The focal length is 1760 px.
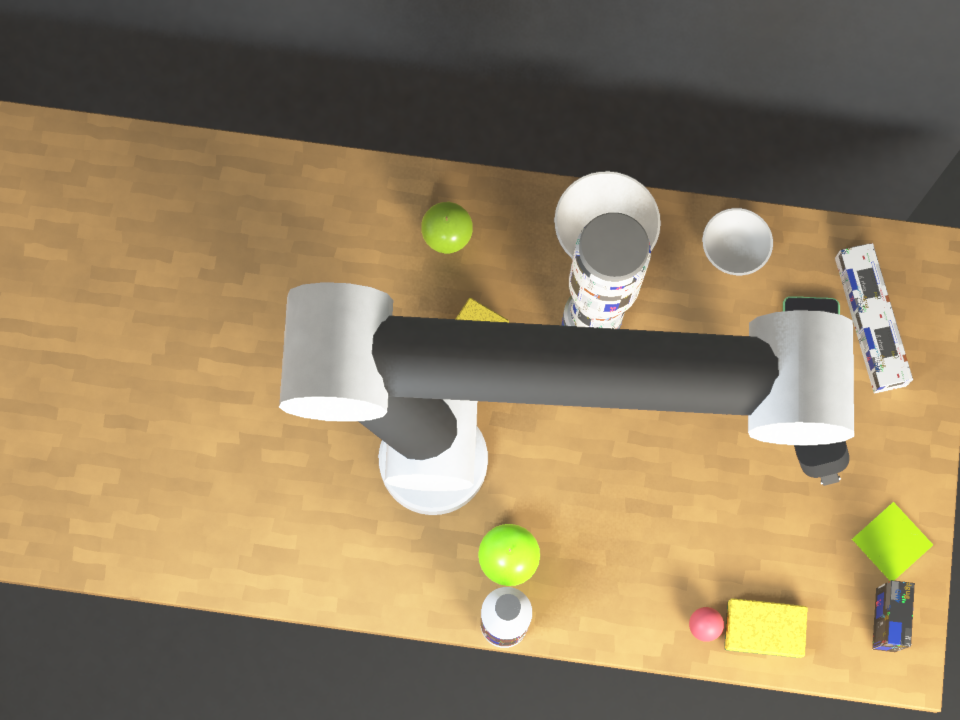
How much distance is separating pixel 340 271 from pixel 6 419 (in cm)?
47.2

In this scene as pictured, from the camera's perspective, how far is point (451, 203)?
7.553 feet

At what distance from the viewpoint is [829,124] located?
2.53m

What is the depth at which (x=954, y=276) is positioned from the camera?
2.34 metres

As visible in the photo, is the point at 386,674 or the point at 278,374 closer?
the point at 278,374

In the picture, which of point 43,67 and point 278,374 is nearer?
point 278,374

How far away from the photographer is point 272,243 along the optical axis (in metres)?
2.34

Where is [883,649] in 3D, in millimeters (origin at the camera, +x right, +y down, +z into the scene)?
(503, 361, 2198)

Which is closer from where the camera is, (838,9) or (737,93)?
(838,9)

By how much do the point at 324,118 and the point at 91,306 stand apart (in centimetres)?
61.4

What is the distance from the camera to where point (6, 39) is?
2.64 metres

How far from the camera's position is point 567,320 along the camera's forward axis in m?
2.20

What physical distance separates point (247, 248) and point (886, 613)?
0.94 m

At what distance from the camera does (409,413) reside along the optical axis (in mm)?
1886

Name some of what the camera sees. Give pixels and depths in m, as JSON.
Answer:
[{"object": "jar", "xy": [609, 264], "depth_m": 1.938}, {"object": "bottle", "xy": [505, 616], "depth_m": 2.034}]

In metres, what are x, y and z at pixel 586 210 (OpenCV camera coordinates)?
(0.142, -0.199, 2.350)

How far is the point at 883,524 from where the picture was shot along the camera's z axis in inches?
88.62

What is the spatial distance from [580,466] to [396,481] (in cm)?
28.7
